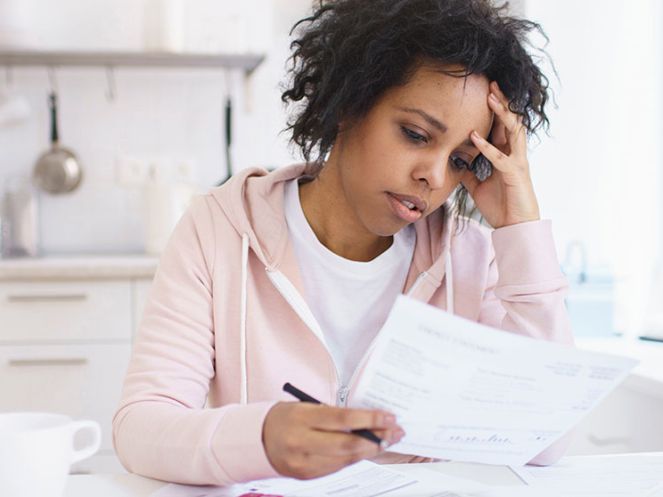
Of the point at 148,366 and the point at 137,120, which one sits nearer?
the point at 148,366

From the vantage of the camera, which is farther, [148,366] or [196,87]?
[196,87]

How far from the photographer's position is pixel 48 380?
202 cm

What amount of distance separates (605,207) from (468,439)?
1.64 metres

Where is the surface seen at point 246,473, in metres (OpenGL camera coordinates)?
(-0.08, -0.21, -0.66)

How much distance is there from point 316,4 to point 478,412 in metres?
0.72

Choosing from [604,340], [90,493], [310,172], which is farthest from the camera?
[604,340]

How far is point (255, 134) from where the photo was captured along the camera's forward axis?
267cm

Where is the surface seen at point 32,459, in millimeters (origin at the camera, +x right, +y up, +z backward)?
(-241, -170, -557)

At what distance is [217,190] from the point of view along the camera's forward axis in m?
1.05

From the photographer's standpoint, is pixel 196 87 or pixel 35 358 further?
pixel 196 87

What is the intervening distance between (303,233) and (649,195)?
1.46 metres

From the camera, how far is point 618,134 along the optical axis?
2.13 m

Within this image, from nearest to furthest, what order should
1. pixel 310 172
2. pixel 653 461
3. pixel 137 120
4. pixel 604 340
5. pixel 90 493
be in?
pixel 90 493, pixel 653 461, pixel 310 172, pixel 604 340, pixel 137 120

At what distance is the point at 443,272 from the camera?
105 centimetres

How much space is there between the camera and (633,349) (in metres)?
1.71

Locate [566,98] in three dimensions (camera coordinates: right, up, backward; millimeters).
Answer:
(707, 452, -2120)

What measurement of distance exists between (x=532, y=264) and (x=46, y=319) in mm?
1550

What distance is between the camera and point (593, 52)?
2.12m

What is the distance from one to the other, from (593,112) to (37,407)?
187cm

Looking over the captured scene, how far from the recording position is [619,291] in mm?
2086

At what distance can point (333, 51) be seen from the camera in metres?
0.99

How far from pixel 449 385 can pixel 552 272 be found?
1.33 ft
